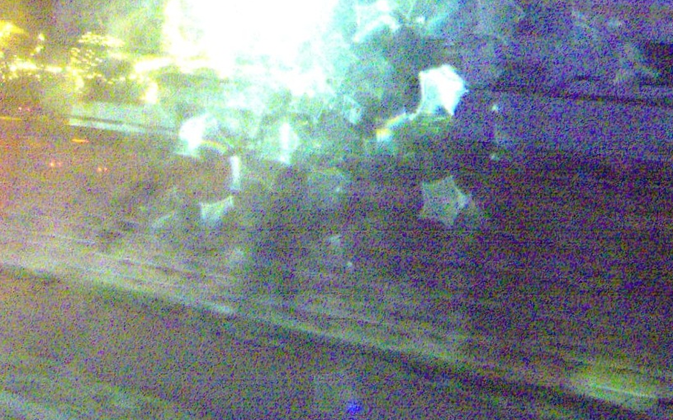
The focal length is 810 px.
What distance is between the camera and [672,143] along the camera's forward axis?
1057 centimetres

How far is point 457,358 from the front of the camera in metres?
8.72

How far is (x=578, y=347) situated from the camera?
27.8ft

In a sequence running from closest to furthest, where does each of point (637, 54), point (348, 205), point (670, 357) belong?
point (670, 357), point (348, 205), point (637, 54)

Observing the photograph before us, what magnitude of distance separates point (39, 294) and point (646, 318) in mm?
6758

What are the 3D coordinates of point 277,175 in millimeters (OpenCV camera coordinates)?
(-678, -379, 9309)

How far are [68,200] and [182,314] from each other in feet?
6.92

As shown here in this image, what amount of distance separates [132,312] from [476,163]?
16.3ft

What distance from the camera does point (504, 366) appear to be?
8559 mm

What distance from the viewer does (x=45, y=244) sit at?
32.1ft

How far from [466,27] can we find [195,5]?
21.0 m

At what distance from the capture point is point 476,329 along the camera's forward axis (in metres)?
8.67

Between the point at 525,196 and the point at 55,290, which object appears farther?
the point at 55,290

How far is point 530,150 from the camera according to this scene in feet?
35.8

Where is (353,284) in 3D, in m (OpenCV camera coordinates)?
(0.19, 0.79, 9.00)

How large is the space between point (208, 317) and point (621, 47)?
6.32 meters

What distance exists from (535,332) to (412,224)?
168cm

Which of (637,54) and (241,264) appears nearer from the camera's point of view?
(241,264)

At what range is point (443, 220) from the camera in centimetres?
887

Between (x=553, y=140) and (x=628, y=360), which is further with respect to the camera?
(x=553, y=140)

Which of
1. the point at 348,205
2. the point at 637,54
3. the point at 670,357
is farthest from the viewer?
the point at 637,54

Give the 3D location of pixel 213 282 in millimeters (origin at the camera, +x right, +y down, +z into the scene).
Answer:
(-1404, 796, 9294)

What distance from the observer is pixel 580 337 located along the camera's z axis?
27.8 ft
